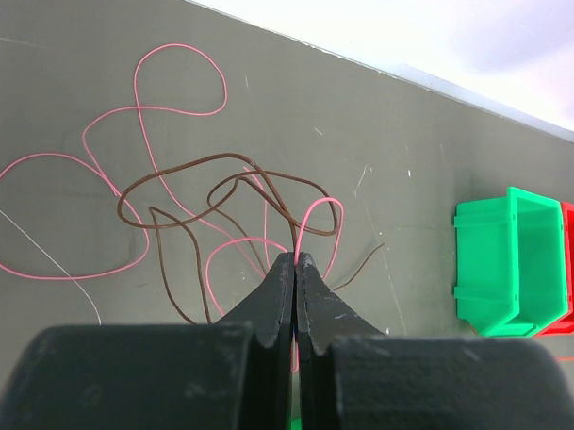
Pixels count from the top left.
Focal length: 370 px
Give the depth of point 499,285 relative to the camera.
That's 16.2 inches.
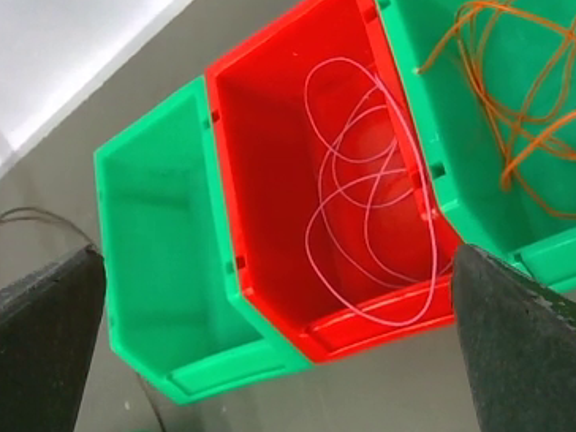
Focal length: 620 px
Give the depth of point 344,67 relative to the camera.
That's 15.0 inches.
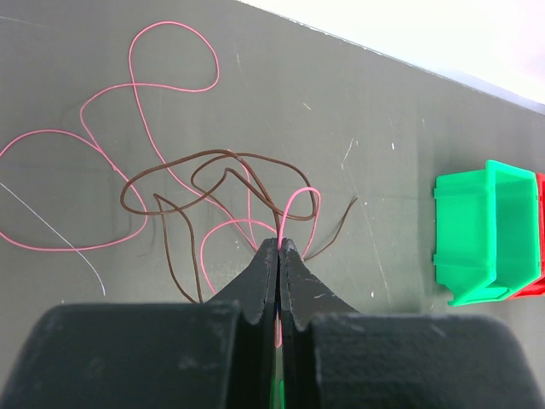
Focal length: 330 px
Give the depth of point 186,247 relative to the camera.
That's 11.3 inches.
